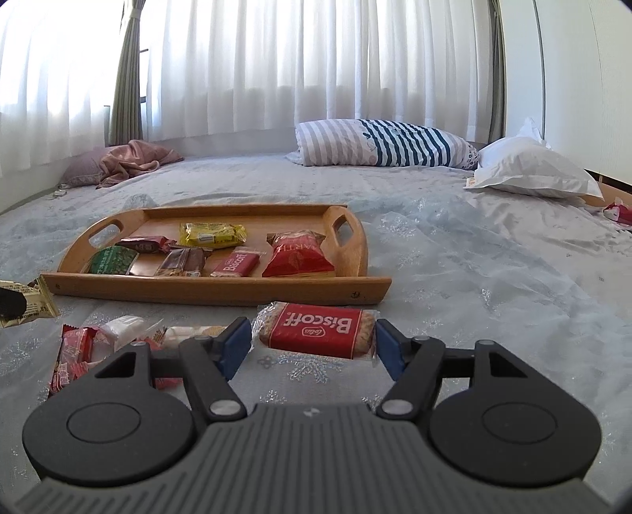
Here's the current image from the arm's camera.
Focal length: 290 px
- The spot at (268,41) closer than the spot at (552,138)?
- no
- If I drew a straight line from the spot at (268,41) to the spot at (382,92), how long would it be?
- about 709 millimetres
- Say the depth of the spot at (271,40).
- about 1328 millimetres
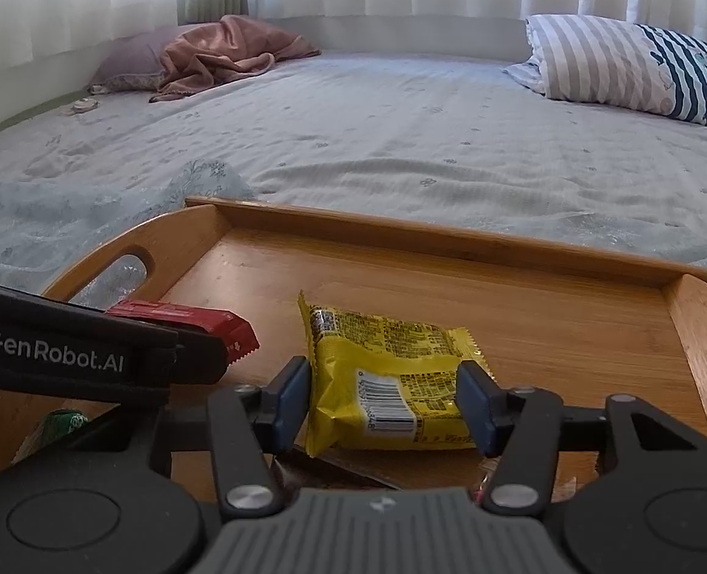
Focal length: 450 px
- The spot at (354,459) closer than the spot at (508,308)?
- yes
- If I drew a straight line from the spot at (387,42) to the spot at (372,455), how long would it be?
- about 1461 millimetres
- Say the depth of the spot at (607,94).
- about 765 millimetres
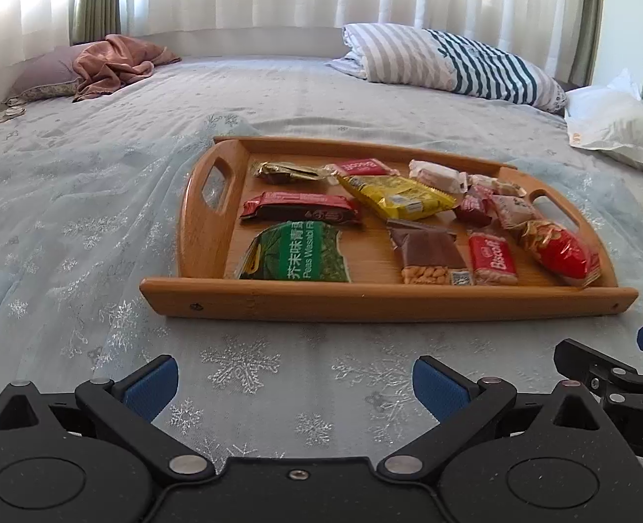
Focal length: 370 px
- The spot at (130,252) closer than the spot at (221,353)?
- no
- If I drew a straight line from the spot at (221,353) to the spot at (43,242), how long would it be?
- about 182 millimetres
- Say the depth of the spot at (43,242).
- about 226 millimetres
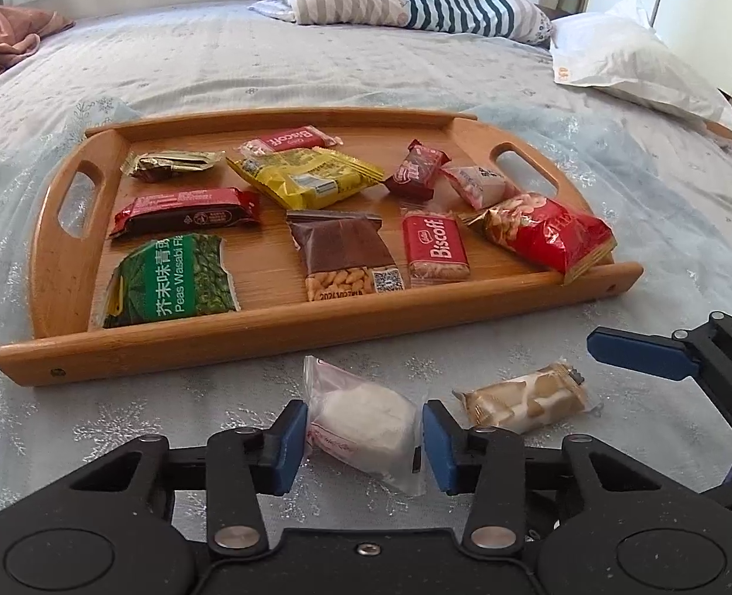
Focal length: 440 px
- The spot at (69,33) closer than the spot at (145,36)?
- no
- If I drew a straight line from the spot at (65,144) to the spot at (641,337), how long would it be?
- about 414 millimetres
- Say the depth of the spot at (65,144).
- about 280 millimetres
